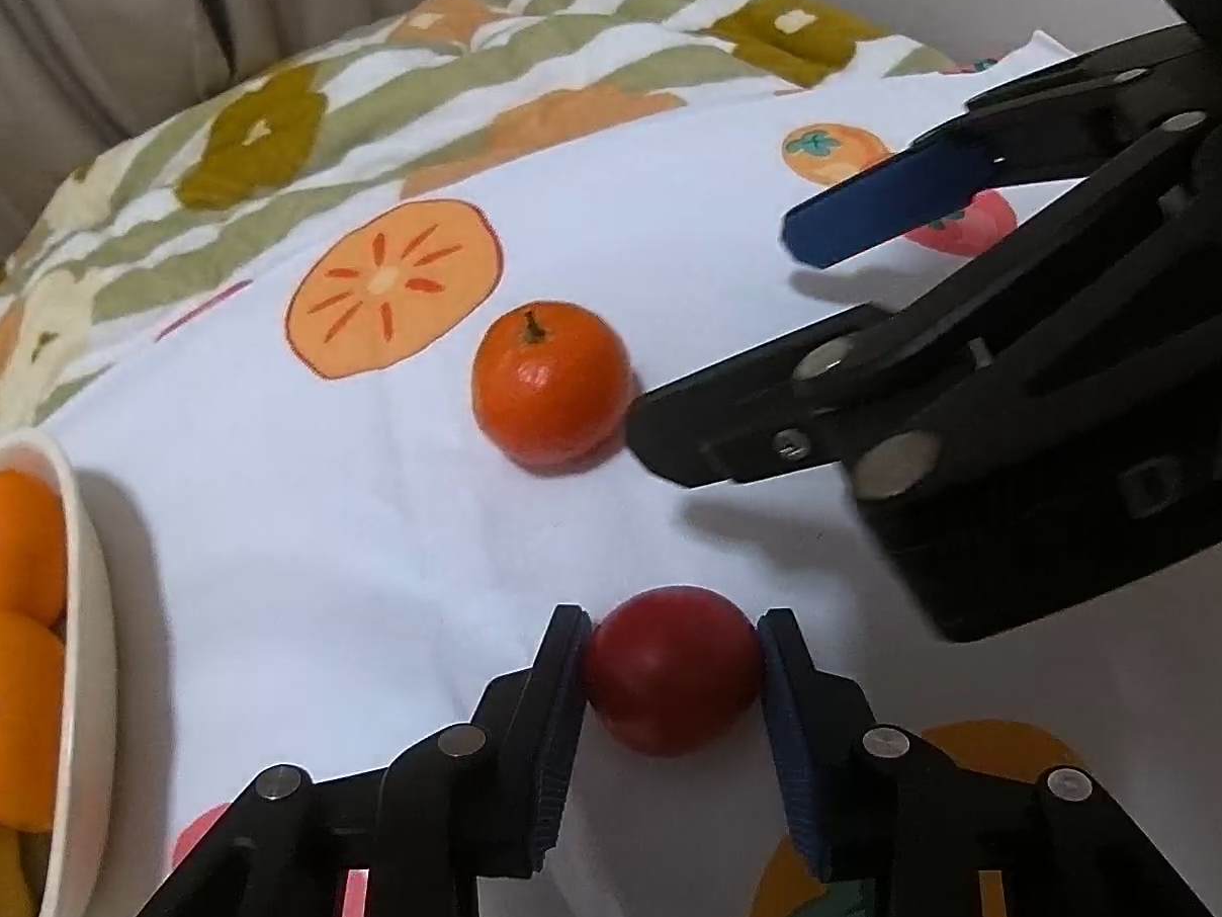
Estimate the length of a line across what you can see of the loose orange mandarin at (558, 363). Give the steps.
Physical size ~ 4.0 cm
Opposite edges: (523, 469), (578, 305)
Size in pixels = sqrt((578 - 523)**2 + (469 - 305)**2) = 173 px
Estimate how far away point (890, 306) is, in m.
0.172
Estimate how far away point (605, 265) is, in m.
0.184
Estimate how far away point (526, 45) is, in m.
0.564
